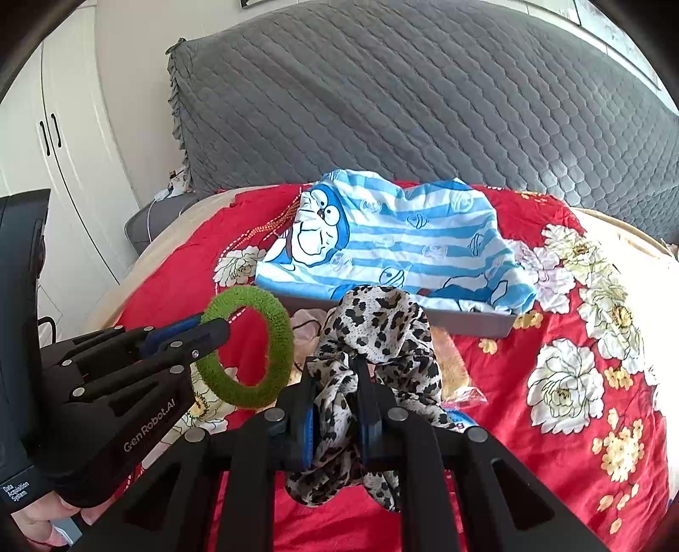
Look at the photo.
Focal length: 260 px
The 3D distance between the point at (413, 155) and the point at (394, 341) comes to 23.6 inches.
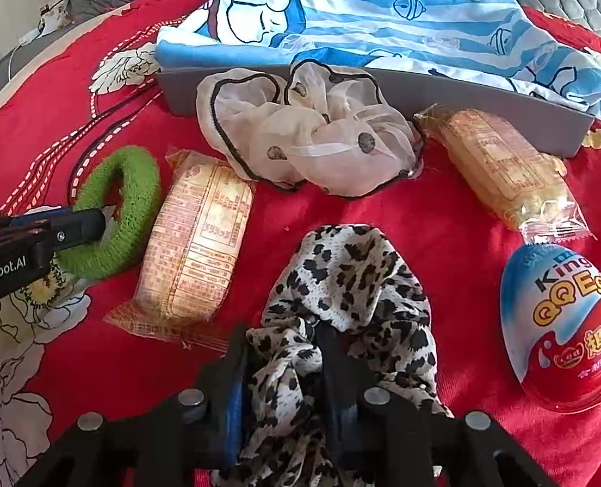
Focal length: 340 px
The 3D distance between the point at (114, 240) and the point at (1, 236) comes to 2.4 inches.
